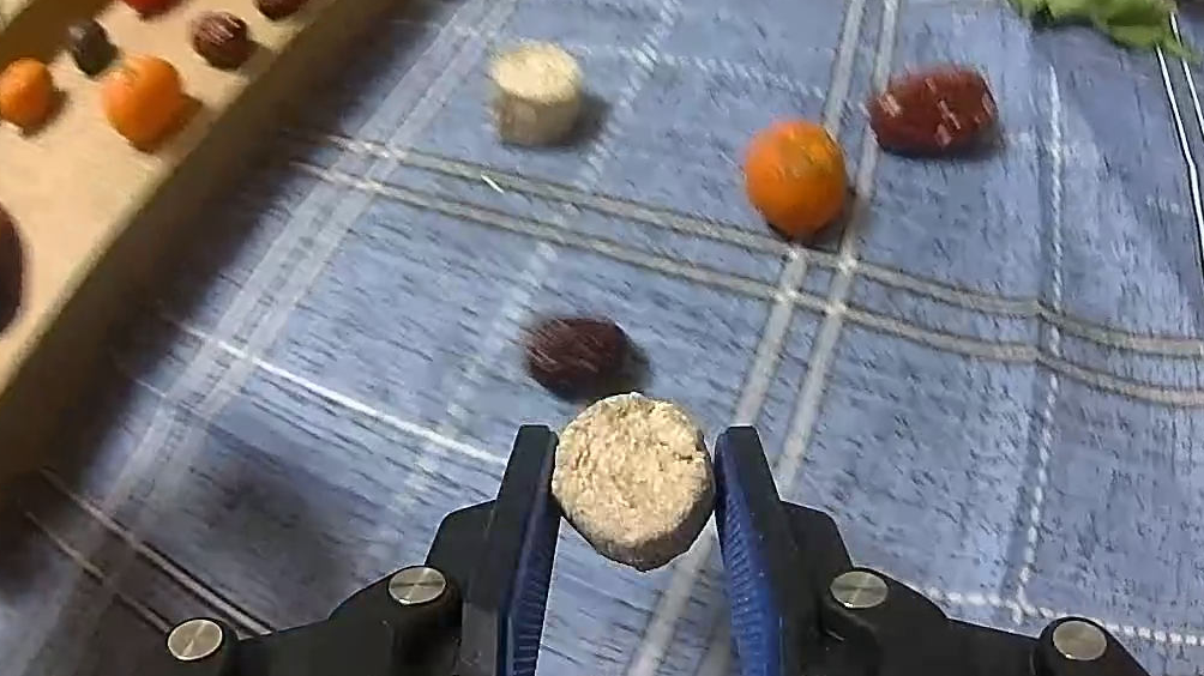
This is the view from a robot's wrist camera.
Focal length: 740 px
[request] teleop here, will the orange at (790,168) fit between the pads at 2 in open? Write 1 for yes and 0 for no.
[reply] 1
[request] Depth to the orange at (790,168), please. (in inches) Roughly is fine. Just the number.
[reply] 8
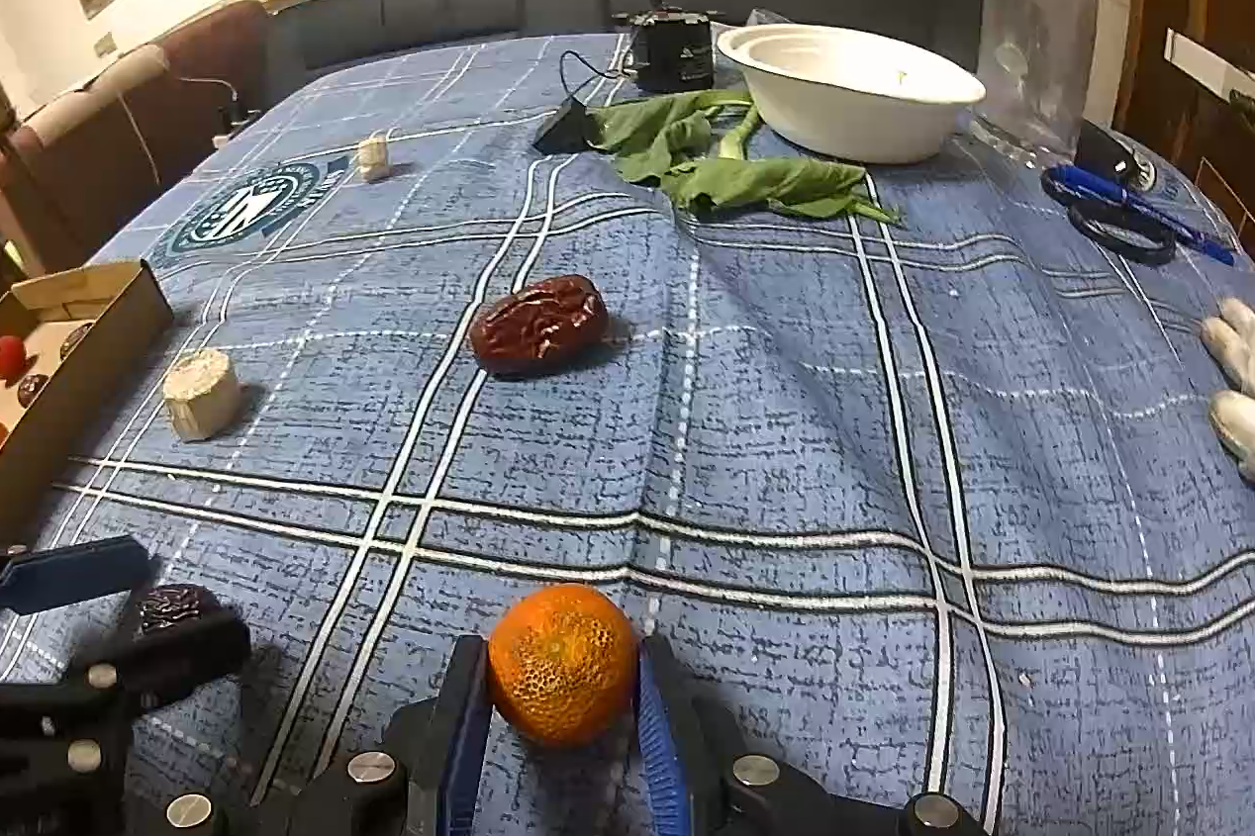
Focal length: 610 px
[request] teleop here, will the red date at (539,328) fit between the pads at 2 in open? Write 1 for yes and 0 for no.
[reply] 1
[request] Depth to the orange at (561,655), please. (in inches) Roughly is fine. Just the number.
[reply] 4
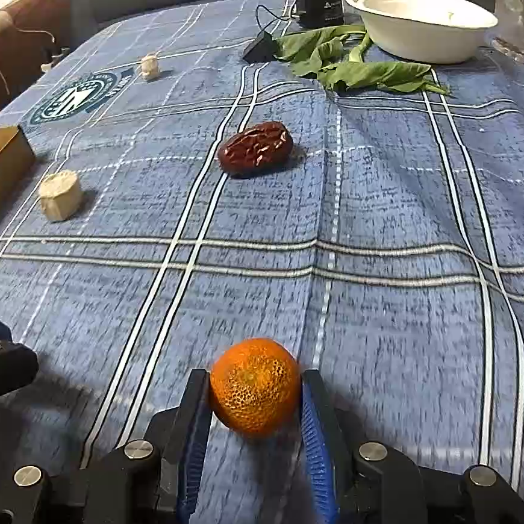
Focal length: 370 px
[request] Depth to the orange at (254,381), please. (in inches) Roughly is fine. Just the number.
[reply] 4
